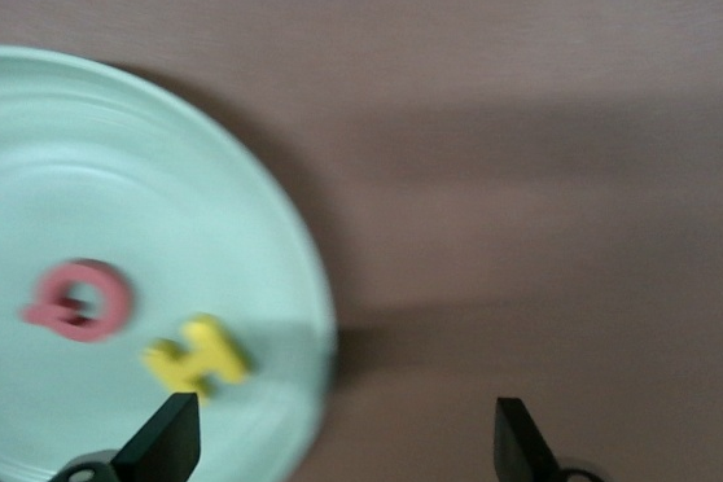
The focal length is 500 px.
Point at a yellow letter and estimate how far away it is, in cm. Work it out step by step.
Location: (197, 358)
Edge pixels: (166, 388), (231, 336)
Apparent size = sqrt((231 - 166)**2 + (388 - 336)**2) = 83 px
Real size ~ 3.3 cm
Depth = focal length * real size / apparent size = 500 * 3.3 / 83 = 19.9 cm
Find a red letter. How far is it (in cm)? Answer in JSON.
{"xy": [79, 301], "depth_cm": 19.6}
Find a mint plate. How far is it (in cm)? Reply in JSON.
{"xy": [117, 175], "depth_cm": 18.5}
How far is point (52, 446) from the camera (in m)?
0.21
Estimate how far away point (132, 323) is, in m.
0.20
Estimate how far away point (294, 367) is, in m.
0.20
